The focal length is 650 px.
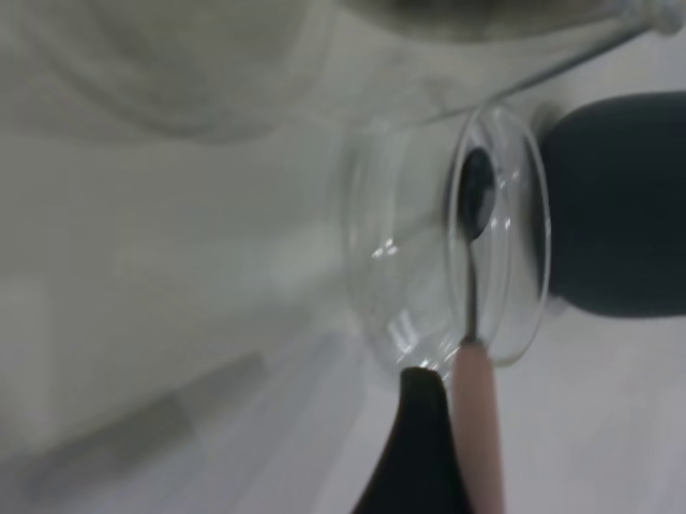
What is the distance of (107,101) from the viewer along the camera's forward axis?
114 mm

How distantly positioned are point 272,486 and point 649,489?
15.83 inches

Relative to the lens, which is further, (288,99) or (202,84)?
(288,99)

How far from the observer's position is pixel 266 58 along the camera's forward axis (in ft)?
0.48

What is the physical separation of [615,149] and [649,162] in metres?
0.01

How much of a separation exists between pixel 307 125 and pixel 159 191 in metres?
0.05

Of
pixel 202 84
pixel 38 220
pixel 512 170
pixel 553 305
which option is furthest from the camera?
pixel 553 305

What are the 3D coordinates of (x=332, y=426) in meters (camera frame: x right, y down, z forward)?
(-0.004, 0.041, 0.165)

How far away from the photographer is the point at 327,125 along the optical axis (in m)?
0.17

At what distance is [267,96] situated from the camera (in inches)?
5.78

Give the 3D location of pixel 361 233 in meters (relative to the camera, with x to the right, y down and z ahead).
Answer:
(0.003, -0.008, 0.177)

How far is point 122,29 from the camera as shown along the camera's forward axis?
0.12 m

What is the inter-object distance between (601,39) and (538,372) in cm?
21.2

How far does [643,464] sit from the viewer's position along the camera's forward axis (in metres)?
0.45

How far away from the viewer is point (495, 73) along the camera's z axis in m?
0.25

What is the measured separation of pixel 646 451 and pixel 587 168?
28.4cm

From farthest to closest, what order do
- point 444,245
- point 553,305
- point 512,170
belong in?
point 553,305 > point 512,170 > point 444,245

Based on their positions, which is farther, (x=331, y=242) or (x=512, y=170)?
(x=512, y=170)

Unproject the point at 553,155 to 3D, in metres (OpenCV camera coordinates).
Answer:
(0.083, -0.044, 0.269)

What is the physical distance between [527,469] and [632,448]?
0.19 m

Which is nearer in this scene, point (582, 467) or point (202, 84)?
point (202, 84)

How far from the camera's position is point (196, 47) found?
0.425 feet

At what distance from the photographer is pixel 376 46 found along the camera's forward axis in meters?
0.18
